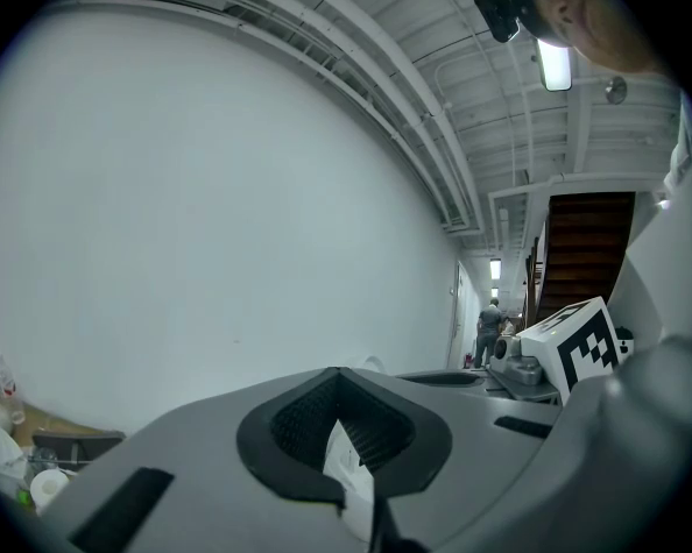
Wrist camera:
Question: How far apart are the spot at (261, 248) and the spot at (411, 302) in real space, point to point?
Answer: 3.9 feet

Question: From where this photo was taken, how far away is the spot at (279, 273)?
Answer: 2.1 feet

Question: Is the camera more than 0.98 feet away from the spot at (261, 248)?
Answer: Yes

